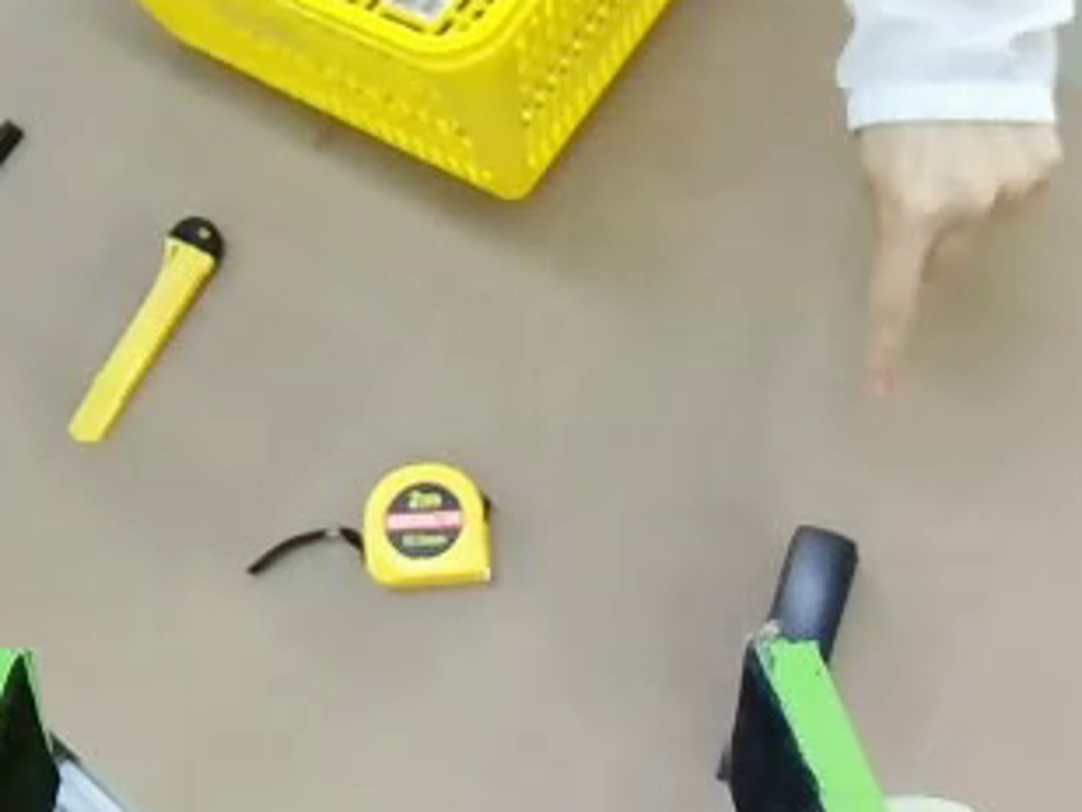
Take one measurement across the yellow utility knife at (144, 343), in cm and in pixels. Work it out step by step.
Actual size ≈ 14.2 cm
Endpoints: (92, 444), (208, 220)
Size in pixels = √((208 - 92)² + (444 - 220)²) = 252 px
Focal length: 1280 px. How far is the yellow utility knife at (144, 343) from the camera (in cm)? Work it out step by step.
Depth = focal length · actual size / size in pixels = 1280 · 14.2 / 252 = 72.1 cm
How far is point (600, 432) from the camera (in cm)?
61.9
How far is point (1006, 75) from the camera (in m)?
0.48
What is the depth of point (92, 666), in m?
0.63
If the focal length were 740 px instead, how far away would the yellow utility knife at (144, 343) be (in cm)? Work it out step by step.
Depth = focal length · actual size / size in pixels = 740 · 14.2 / 252 = 41.7 cm
